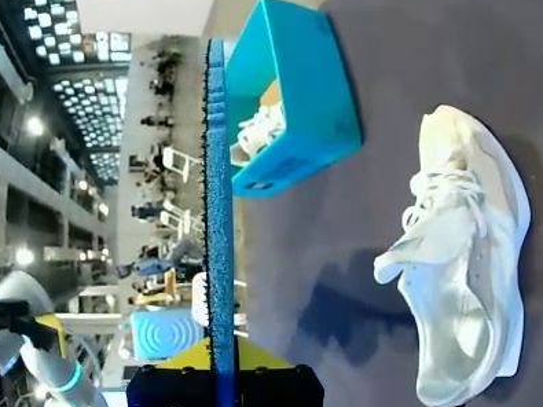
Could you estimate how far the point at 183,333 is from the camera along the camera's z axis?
294.6cm

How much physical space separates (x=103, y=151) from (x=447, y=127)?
812.4 centimetres

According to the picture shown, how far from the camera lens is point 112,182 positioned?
22.424 feet

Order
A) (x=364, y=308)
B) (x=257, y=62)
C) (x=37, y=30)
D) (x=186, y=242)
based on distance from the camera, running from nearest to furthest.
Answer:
(x=364, y=308) → (x=257, y=62) → (x=186, y=242) → (x=37, y=30)

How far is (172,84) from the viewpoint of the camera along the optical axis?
6828mm

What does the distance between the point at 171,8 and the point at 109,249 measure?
5.99m

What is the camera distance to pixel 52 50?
491.6 cm

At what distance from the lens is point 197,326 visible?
9.941 feet

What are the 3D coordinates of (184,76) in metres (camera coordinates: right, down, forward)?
(-2.014, -3.191, 6.433)

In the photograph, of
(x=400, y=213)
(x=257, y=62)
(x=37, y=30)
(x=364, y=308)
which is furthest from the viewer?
(x=37, y=30)

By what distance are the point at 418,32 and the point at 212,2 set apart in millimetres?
5909

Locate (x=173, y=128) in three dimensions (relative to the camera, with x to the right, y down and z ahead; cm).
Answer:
(-239.8, -193.6, 684.1)

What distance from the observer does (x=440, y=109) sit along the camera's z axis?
0.813 ft

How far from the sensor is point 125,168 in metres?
6.62

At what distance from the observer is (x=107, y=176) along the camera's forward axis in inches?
267.67

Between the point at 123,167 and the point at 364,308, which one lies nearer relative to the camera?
the point at 364,308

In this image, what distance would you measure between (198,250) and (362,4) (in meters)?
3.82

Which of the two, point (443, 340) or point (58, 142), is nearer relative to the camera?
point (443, 340)

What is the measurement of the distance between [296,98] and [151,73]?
7.66 m

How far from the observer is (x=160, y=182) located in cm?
659.7

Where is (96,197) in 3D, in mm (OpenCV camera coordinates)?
(-4606, -254, 6700)

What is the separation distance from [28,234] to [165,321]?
5.47 meters

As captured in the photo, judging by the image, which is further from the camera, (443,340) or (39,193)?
(39,193)
